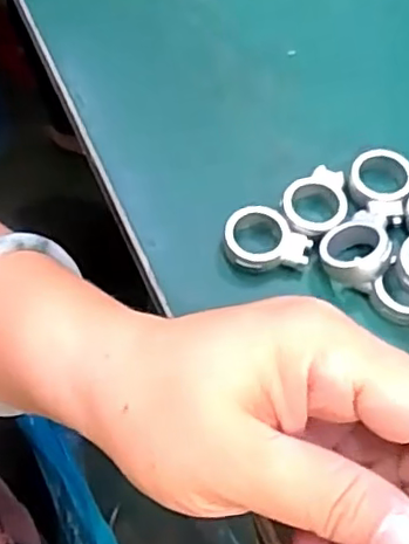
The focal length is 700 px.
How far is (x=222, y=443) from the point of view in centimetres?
18.2

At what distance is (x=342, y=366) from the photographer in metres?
0.182

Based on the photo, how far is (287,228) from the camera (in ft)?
0.915

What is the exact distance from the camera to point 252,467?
0.181 meters

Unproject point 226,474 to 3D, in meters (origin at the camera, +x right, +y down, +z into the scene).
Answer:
(0.006, 0.053, 0.182)

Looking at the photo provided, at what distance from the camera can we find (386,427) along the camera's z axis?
0.604 ft

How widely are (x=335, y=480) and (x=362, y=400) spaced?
21 millimetres

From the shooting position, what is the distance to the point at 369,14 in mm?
348

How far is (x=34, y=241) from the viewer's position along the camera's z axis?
25.9 centimetres

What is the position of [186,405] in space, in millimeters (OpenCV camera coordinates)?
(-5, 35, 184)

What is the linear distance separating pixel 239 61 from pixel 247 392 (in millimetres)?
198

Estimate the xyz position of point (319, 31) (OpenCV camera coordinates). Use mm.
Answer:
(55, -116, 343)

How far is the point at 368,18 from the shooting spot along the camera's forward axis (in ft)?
1.137

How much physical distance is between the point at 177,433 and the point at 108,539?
17.7 centimetres

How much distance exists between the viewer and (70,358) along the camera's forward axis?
20.9 cm
